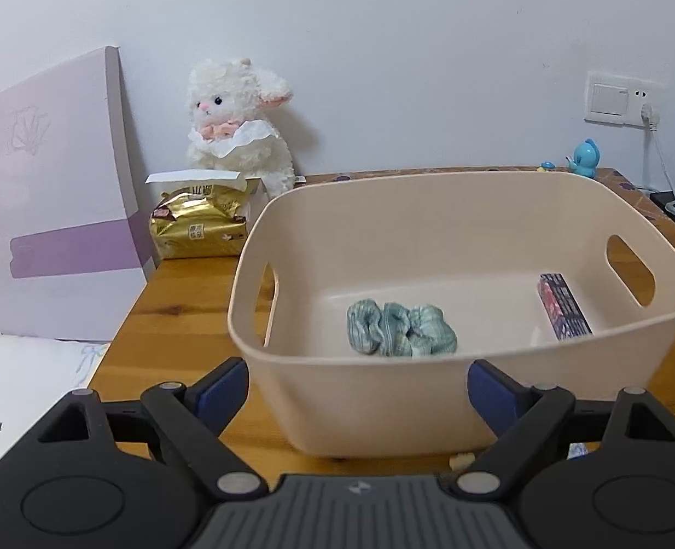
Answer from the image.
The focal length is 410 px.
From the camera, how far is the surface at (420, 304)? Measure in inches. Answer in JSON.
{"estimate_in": 14.8}
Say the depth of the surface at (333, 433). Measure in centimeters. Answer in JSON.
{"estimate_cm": 23.0}
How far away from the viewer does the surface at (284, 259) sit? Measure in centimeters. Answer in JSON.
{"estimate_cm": 34.5}
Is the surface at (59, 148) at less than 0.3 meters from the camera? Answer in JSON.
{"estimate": false}
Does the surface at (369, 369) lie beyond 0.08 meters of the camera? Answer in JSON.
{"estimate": true}
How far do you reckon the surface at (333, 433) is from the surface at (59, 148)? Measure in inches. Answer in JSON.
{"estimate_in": 26.3}
